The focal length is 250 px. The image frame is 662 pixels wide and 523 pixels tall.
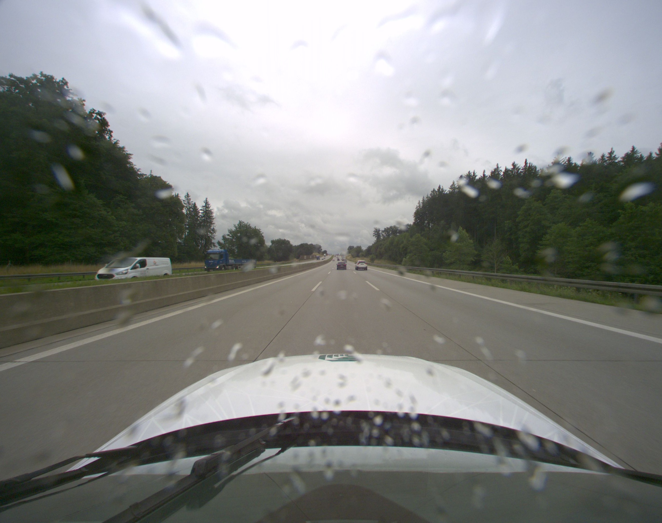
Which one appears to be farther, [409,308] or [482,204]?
[482,204]

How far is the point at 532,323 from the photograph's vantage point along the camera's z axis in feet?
19.4

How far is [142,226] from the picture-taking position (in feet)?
148

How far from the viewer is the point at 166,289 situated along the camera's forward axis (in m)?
9.24

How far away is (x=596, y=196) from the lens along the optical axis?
56322 millimetres

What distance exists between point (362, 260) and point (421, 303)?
31.6 m

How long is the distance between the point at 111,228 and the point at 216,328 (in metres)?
47.9

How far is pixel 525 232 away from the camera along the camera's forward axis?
60.1m

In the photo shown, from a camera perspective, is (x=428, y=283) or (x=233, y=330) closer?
(x=233, y=330)

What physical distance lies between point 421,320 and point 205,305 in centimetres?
729

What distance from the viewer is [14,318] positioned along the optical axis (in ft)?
16.1

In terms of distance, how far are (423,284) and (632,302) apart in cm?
856

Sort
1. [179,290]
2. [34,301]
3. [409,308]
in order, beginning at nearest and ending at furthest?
1. [34,301]
2. [409,308]
3. [179,290]

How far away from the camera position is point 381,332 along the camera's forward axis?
17.3 feet

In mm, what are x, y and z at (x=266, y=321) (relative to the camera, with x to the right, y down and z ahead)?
(-1775, 1553, 6380)

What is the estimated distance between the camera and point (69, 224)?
35.0 metres

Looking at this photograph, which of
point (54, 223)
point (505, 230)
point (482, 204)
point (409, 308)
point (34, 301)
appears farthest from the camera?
point (482, 204)

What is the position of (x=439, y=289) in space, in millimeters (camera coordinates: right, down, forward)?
(5457, 1531, 13009)

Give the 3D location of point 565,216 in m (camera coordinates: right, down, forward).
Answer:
(48.19, -9.00, 51.99)

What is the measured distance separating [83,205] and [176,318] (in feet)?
146

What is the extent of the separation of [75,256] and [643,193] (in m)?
99.1

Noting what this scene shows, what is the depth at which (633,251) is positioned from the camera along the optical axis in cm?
2894

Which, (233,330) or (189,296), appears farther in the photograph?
(189,296)
